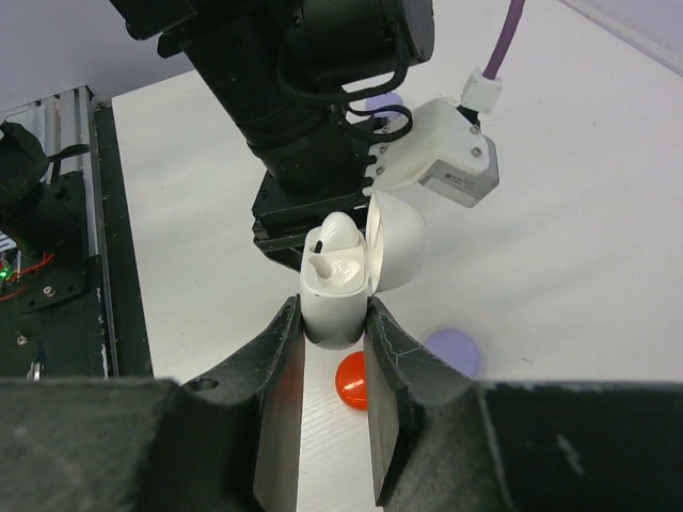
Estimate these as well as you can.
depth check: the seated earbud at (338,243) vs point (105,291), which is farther Point (105,291).
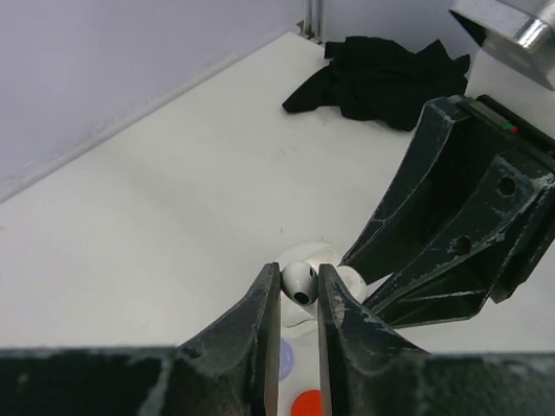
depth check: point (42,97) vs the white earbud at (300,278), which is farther Point (42,97).
